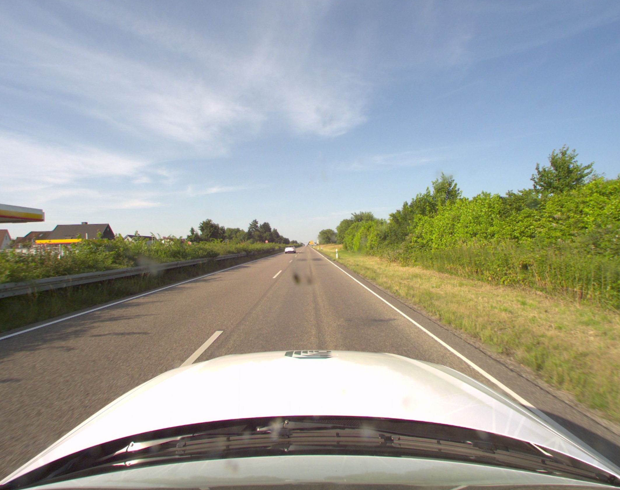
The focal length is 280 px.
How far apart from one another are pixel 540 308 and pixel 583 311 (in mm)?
745

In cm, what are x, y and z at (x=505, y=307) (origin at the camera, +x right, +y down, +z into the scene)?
(429, 137, 634)

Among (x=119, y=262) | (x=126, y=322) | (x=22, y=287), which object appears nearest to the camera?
(x=126, y=322)

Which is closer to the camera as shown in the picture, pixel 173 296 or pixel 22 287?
pixel 22 287

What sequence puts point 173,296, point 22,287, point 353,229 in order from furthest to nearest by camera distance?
point 353,229, point 173,296, point 22,287

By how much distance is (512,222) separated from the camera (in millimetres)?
14328

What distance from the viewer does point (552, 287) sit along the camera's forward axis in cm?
837

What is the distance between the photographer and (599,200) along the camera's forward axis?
11659 millimetres

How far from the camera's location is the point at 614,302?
21.7ft

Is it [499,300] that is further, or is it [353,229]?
[353,229]

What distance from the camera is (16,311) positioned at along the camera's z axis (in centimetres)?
613

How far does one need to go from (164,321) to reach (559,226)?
1582 cm

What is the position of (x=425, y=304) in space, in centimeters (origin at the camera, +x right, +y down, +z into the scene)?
(289, 146, 717)

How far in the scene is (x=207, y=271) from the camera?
53.9 feet

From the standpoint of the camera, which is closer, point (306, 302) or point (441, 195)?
point (306, 302)

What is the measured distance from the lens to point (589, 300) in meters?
7.40

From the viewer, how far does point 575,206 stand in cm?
1277

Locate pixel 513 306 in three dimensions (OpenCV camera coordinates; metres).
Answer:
(4.91, 1.46, 6.95)

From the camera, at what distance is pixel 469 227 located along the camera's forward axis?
16937 mm

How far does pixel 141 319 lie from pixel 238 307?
2073 millimetres

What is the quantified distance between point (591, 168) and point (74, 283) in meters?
22.8

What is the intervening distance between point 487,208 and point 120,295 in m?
18.1

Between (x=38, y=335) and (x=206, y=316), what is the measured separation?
2.80 m
